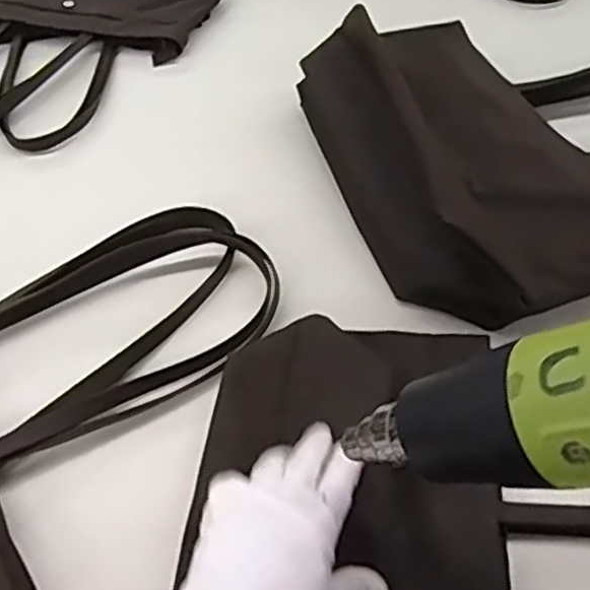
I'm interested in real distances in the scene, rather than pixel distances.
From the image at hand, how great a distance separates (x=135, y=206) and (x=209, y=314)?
0.158 m

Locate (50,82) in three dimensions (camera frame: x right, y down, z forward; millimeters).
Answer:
(-306, -266, 851)

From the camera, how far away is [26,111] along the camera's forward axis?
813mm

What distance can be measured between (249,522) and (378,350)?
0.174m

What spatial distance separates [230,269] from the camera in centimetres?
64.5

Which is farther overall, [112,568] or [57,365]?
[57,365]

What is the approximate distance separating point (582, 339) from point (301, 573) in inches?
7.85

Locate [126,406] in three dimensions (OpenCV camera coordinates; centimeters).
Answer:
(-13.2, 8.5, 55.7)

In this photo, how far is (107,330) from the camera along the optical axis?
23.99 inches

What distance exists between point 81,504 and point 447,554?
255mm

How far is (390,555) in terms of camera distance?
0.459 metres

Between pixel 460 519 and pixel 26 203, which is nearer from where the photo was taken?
pixel 460 519

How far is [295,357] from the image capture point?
540 mm

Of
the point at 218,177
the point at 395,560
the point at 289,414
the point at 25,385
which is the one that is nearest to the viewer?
the point at 395,560

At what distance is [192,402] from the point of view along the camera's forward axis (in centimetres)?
56.1

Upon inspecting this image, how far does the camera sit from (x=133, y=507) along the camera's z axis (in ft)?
1.715

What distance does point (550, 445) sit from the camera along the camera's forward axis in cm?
30.2

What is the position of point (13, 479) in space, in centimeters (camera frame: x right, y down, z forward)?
(-20.1, 13.0, 51.5)

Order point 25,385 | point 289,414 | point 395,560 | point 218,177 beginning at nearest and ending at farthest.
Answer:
point 395,560 < point 289,414 < point 25,385 < point 218,177

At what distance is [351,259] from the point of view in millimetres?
638

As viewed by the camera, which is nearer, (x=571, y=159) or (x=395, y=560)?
(x=395, y=560)

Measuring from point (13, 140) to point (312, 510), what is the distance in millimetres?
578

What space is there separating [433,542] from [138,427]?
232mm
